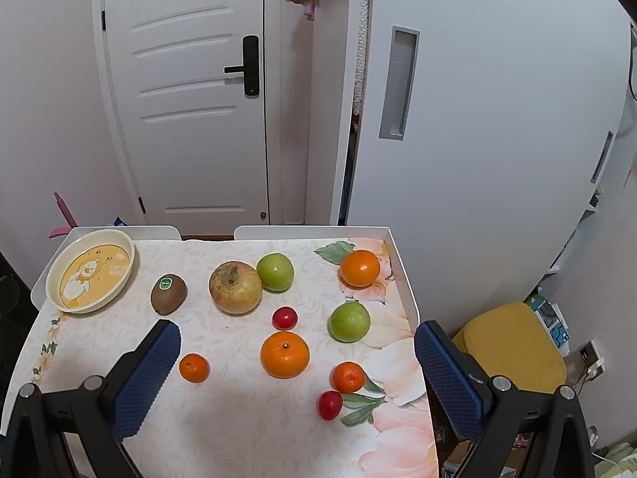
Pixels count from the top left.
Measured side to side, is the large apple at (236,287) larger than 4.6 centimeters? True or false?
True.

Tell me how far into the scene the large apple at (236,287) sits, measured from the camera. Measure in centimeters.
33.9

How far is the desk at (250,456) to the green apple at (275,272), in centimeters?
24.2

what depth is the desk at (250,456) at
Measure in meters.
0.230

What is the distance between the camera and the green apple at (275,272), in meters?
0.380

